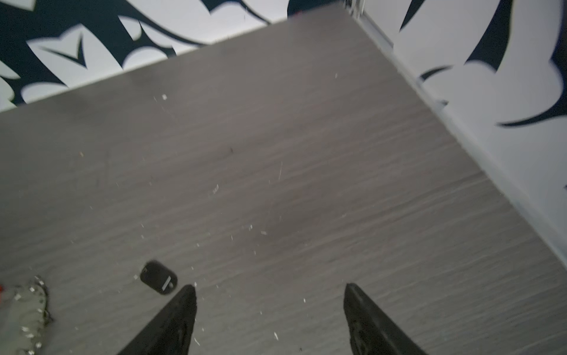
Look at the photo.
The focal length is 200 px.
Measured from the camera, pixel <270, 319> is 0.209 metres away.
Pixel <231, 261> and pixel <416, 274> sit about 0.204 metres from each other.
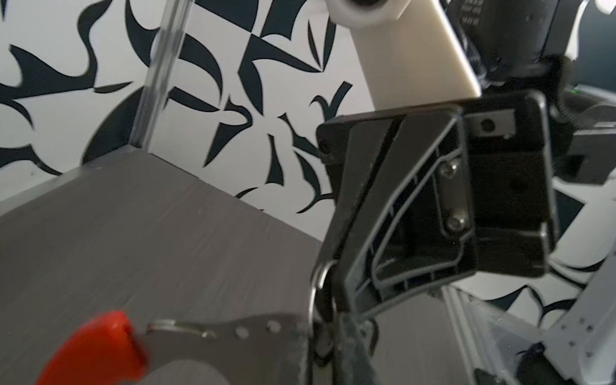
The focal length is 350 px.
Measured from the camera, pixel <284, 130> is 0.737 metres away.
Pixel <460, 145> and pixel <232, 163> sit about 0.691 metres from each other.
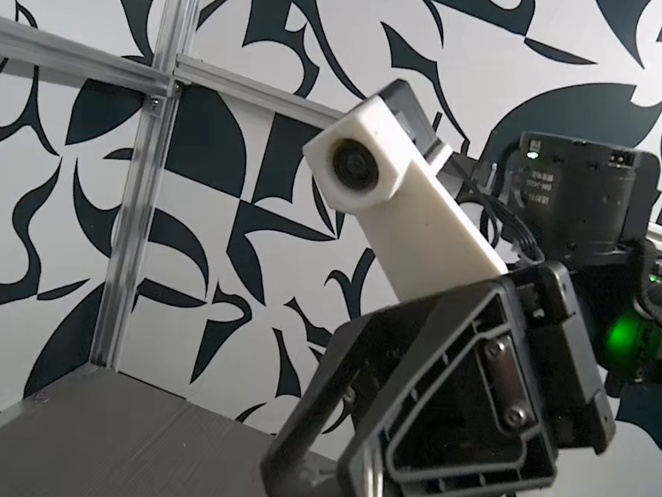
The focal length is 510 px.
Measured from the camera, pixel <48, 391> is 0.713 metres away.
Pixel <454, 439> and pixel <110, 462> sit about 0.568 metres from each other.
